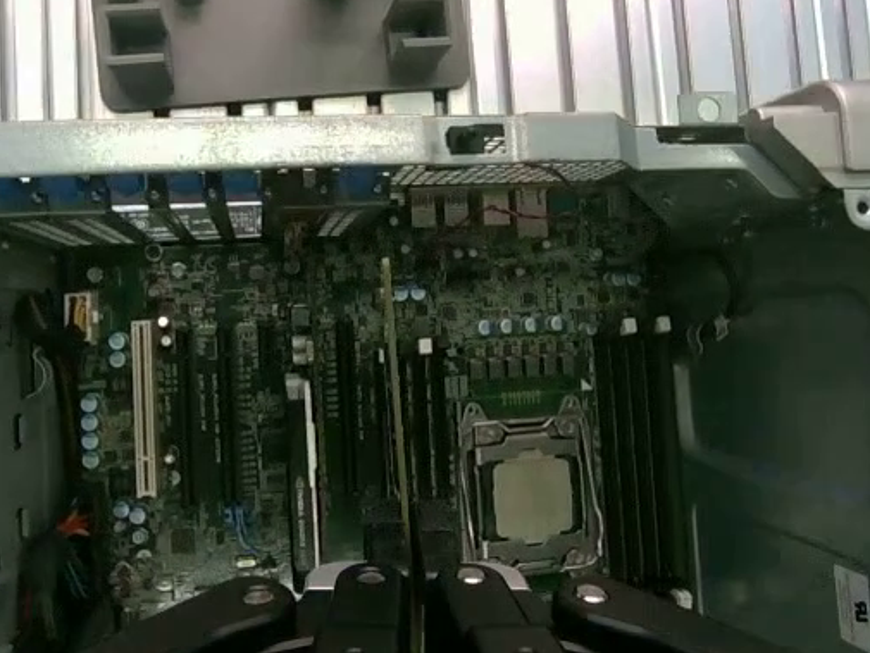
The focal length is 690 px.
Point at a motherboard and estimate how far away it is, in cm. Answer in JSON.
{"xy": [247, 431], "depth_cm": 35.0}
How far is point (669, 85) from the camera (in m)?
0.420
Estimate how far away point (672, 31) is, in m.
0.424
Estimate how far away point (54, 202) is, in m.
0.238
